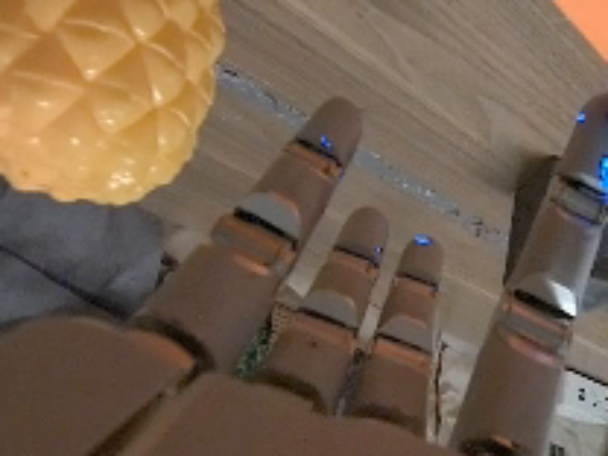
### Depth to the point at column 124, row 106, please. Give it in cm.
19.2

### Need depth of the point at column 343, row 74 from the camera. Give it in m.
0.294

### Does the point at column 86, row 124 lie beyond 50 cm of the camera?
no

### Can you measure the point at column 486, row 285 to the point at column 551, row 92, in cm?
29.0

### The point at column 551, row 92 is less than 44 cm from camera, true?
yes

